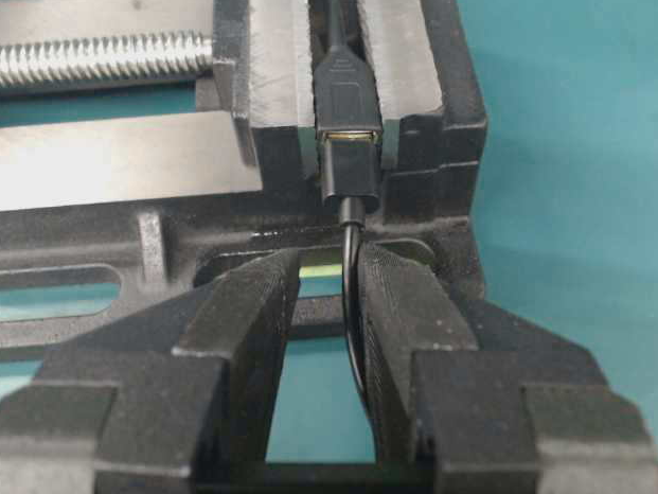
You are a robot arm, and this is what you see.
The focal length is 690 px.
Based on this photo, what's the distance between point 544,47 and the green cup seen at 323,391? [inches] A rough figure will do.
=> Not in the image.
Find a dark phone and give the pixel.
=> Not in the image.
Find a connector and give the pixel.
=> 342,92
